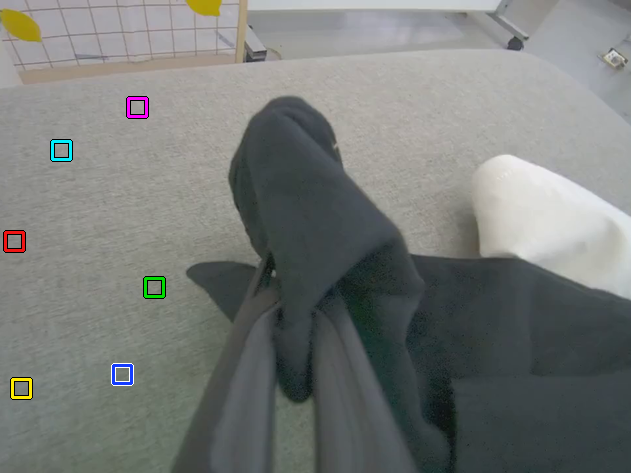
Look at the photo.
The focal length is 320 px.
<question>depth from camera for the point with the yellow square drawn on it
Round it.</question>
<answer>Approximately 11 centimetres</answer>
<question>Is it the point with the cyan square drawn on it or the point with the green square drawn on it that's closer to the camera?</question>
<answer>The point with the green square drawn on it</answer>
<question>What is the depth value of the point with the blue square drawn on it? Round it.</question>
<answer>Approximately 12 centimetres</answer>
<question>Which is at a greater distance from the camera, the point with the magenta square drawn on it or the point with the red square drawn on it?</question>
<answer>The point with the magenta square drawn on it</answer>
